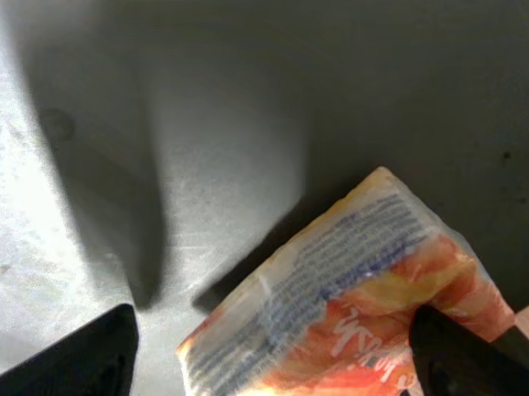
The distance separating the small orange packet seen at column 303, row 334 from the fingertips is 0.7 inches.
